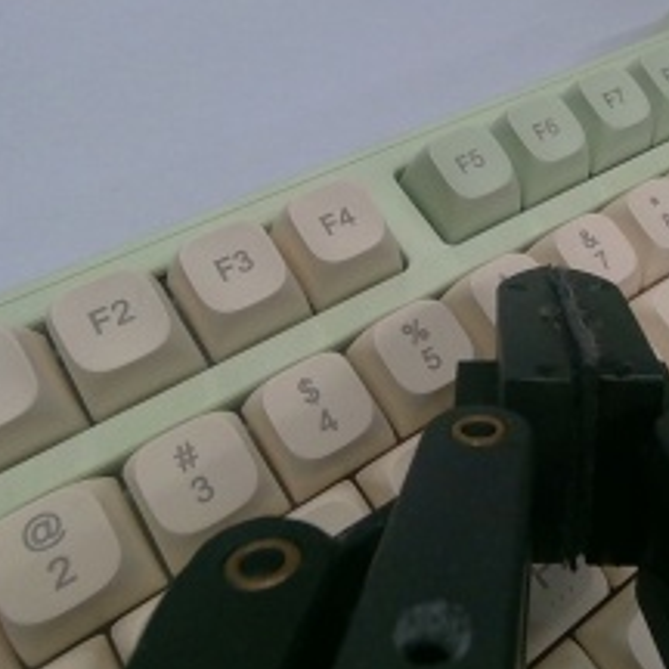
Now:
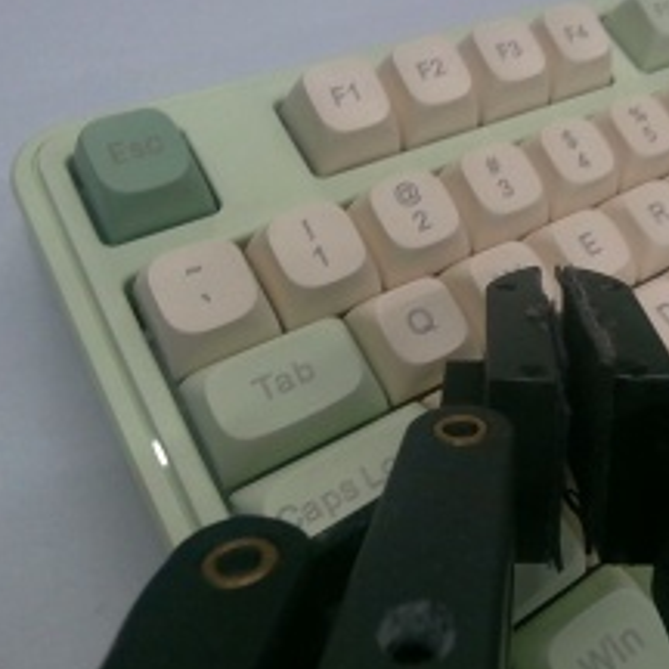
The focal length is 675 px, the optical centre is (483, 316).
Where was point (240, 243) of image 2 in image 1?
out of view
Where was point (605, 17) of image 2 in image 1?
[401, 175]
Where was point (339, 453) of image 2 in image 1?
out of view
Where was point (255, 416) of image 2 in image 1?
out of view
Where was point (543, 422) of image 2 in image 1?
on the gripper
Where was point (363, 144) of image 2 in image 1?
[13, 439]
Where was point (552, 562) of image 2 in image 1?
on the gripper
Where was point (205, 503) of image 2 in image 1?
out of view
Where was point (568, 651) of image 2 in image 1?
out of view
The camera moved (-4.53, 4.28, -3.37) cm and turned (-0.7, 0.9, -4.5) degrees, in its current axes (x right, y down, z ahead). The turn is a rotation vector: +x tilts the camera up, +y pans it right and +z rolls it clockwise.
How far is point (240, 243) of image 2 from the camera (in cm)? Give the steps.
Same point in image 1: out of view, so can't triangulate
Depth by eye ≈ 11.5 cm
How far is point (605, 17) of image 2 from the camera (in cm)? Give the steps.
Same point in image 1: (401, 175)
Lens distortion: small
With the camera's turn undone = (401, 175) rotated by (0.7, -0.9, 4.5) degrees = (402, 160)
Parallax in x = 402 − 605 = -203 px
Pixels from centre = 402 − 483 = -81 px
Depth = (focal length × move right − pixels from centre × move ahead) ÷ parallax = (675 × (-4.53) − (-81) × (-3.37)) ÷ (-203) = (-3057.75 − 272.97) ÷ (-203) = -3330.72 ÷ (-203) = 16.4 cm
